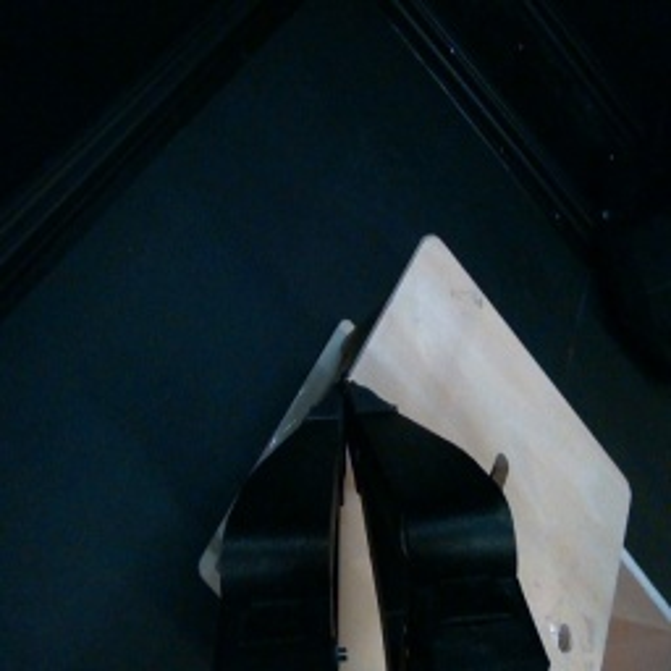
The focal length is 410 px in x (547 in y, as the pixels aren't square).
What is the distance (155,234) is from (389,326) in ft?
0.50

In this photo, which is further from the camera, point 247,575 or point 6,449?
point 6,449

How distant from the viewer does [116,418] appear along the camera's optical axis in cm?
21.1

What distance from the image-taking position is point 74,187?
0.22 meters

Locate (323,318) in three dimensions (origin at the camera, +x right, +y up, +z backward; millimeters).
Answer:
(-9, 10, -269)

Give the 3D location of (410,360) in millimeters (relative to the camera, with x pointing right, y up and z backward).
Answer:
(29, -6, -163)

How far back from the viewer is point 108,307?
220 millimetres

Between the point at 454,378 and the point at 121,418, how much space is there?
166mm

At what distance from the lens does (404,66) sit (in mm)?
347

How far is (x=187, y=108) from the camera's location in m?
0.26

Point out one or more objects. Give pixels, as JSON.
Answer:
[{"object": "housing", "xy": [499, 394]}]

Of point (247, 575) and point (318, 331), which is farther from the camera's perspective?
point (318, 331)

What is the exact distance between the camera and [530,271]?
0.36m

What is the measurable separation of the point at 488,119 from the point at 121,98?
299 mm

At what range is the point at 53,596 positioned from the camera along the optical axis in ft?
0.61

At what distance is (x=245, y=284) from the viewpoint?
253mm

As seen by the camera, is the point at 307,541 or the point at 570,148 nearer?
the point at 307,541

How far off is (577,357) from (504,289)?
88mm
